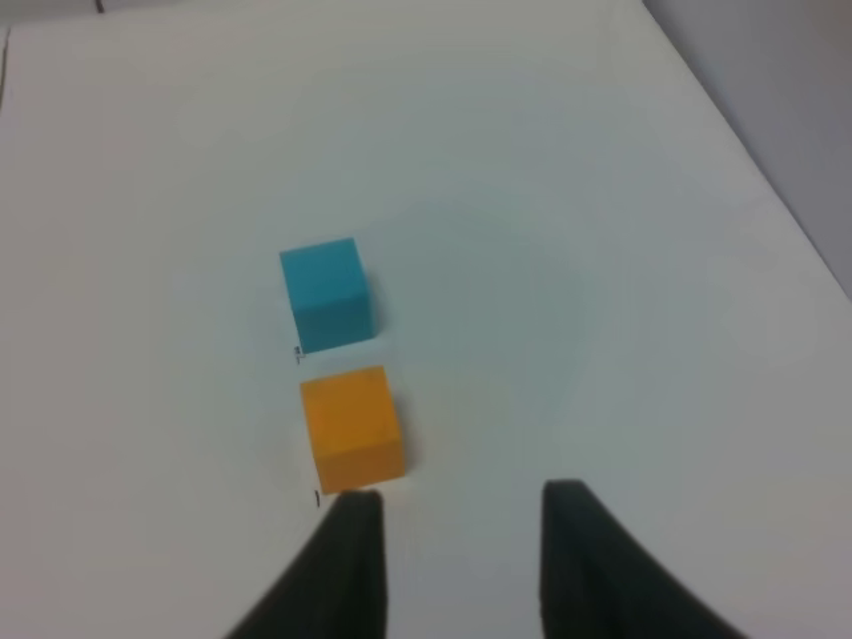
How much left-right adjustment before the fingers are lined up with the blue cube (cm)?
left 4.8 cm
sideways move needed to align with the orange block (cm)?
left 3.0 cm
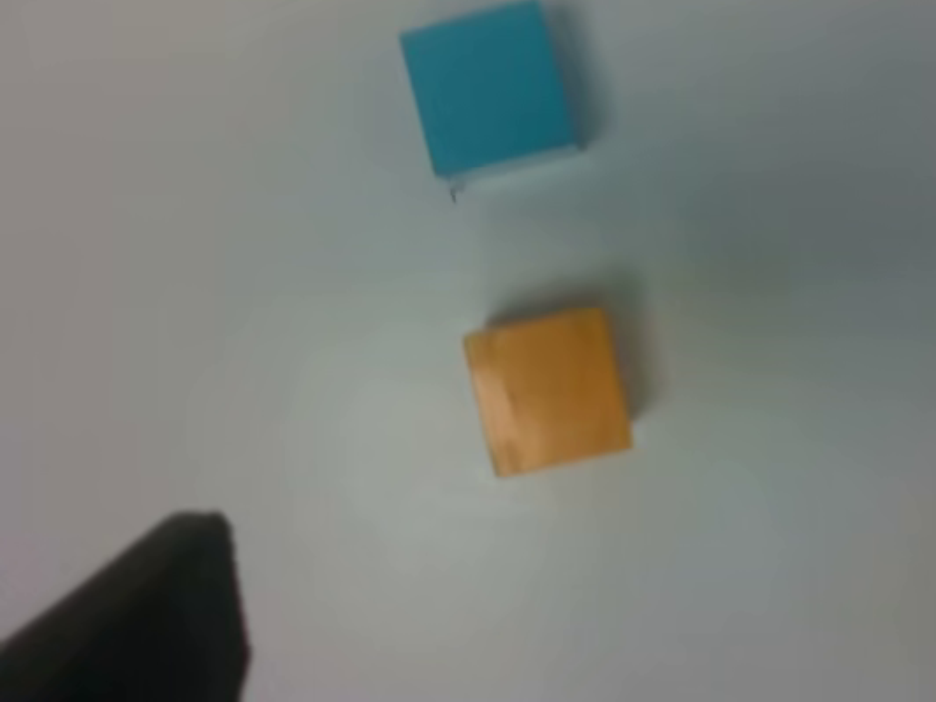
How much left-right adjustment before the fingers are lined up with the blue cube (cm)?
left 1.8 cm
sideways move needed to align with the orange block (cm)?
left 0.3 cm
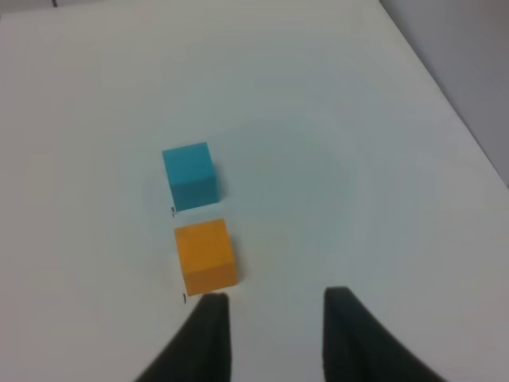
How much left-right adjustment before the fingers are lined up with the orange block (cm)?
left 3.4 cm
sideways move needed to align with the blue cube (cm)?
left 5.3 cm
